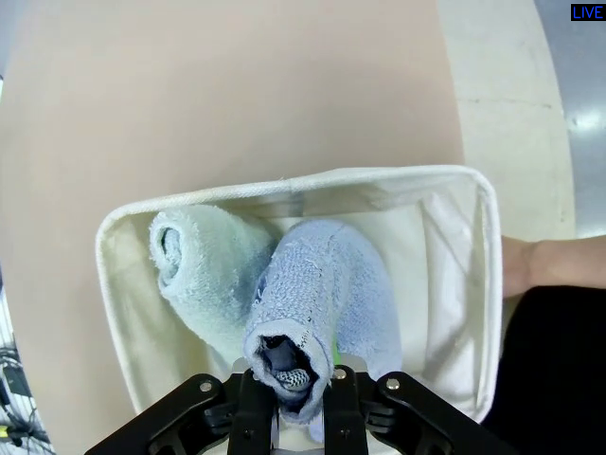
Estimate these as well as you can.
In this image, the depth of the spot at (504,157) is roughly 1206 millimeters.
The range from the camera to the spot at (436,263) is 326 millimeters.
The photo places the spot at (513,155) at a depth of 1206 millimeters.
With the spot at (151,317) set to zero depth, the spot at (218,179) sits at 92 millimeters.
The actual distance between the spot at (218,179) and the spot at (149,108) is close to 115 millimeters.
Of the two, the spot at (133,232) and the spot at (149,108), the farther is the spot at (149,108).
